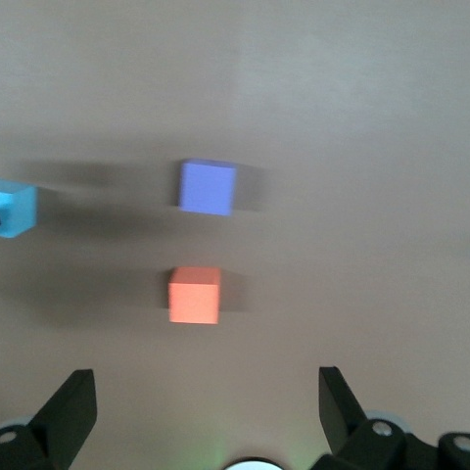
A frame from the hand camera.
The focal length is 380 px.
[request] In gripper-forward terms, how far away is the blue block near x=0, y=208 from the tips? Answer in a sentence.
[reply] Looking down the gripper's axis, the fingertips are behind the blue block near x=0, y=208 by 0.328 meters.
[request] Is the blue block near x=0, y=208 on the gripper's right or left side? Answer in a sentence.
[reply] The lateral correction needed for the blue block near x=0, y=208 is to the left.
